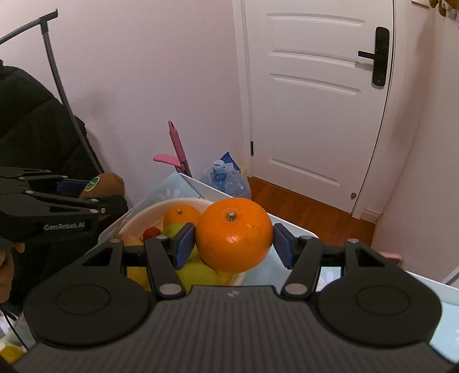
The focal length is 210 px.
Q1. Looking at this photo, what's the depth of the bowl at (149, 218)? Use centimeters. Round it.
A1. It's roughly 33 cm from the lens.

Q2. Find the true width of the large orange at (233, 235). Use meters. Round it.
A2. Somewhere near 0.05 m.

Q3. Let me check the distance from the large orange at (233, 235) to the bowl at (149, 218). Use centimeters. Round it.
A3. Just about 25 cm.

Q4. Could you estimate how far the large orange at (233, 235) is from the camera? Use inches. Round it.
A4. About 5 in.

